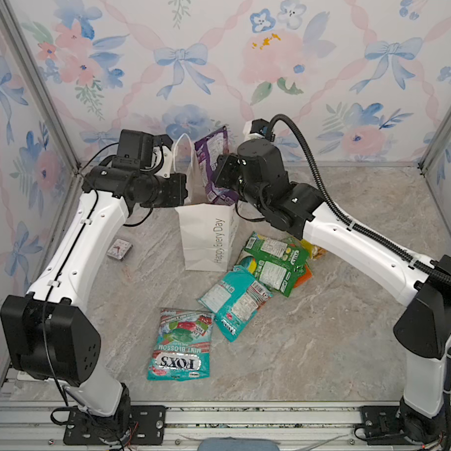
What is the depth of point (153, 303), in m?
0.928
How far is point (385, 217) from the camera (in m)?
1.099
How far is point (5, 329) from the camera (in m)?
0.442
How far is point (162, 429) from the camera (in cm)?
75.0
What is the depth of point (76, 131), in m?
1.162
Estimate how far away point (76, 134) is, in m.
1.173
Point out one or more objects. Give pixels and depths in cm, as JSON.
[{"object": "green Fox's candy bag", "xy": [278, 263], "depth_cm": 94.6}, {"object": "green red Fox's bag", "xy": [183, 350], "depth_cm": 83.1}, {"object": "teal candy bag", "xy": [238, 298], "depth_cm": 89.6}, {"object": "small white alarm clock", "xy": [121, 248], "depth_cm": 99.8}, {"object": "orange green snack bag", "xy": [308, 275], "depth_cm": 96.0}]
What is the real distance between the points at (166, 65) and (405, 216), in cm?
81.8
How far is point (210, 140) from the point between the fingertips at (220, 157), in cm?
6.1
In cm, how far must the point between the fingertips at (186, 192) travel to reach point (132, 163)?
22.1
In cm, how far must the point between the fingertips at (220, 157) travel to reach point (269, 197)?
22.5
